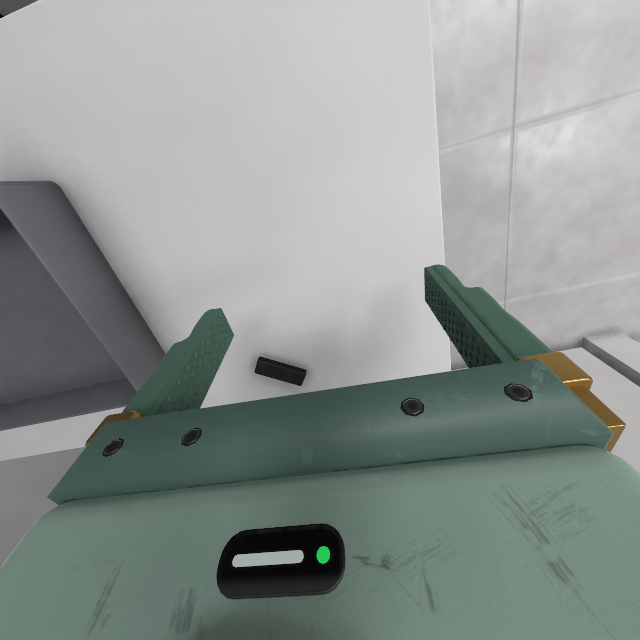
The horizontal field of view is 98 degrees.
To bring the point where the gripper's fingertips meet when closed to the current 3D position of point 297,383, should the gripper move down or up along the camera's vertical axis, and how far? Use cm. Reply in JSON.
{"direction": "down", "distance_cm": 7.3}

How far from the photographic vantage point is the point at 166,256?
229 millimetres

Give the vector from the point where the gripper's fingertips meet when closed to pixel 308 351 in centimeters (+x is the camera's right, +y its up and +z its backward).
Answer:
(-1.2, -4.0, -11.6)

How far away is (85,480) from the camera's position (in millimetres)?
60

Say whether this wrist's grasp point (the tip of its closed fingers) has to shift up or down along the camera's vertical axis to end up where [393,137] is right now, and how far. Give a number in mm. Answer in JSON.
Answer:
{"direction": "up", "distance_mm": 114}

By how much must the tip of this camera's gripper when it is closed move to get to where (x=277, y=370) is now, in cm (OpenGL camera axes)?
(-4.3, -5.9, -11.8)

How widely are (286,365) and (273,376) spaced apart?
0.017m

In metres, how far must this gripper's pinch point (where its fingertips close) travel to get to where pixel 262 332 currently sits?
0.123

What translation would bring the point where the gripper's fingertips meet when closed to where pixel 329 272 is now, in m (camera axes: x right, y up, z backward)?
(0.007, 0.031, -0.078)

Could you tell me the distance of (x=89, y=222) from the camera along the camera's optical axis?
218 mm

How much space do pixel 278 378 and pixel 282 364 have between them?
1.6 centimetres

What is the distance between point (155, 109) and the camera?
0.599 ft

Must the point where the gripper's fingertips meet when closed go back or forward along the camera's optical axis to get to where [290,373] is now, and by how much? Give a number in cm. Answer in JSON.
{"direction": "forward", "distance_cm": 12.0}

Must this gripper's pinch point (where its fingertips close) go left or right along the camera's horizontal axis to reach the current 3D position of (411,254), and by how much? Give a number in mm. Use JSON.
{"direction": "right", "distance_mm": 73}

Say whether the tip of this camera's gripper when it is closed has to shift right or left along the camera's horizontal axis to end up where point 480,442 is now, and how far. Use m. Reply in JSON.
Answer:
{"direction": "right", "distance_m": 0.027}

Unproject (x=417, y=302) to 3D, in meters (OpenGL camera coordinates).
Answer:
(0.086, 0.015, -0.241)

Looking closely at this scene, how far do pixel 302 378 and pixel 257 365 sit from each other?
0.152 ft

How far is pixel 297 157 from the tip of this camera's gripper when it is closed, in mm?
114

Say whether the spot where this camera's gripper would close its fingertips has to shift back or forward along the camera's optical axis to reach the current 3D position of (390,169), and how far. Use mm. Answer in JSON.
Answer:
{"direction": "forward", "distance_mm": 42}

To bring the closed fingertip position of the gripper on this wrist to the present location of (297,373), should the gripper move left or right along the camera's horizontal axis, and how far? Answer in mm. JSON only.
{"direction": "left", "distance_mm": 23}
